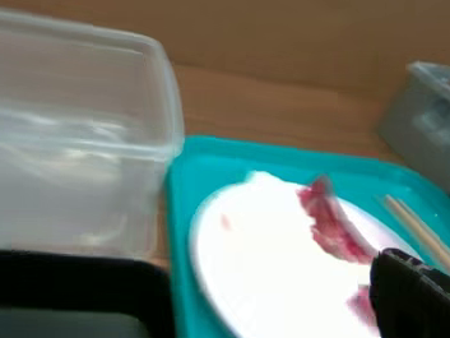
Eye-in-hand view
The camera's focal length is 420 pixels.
1. Is it an upward or downward move in the gripper's image to point at the round white plate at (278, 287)?
The answer is down.
2. How far forward is the round white plate, measured from the fingertips along where the gripper points (mm)?
Approx. 142 mm.
3. Which way should I jog the tool to line it up with the round white plate, left or right?
Right, that's it.
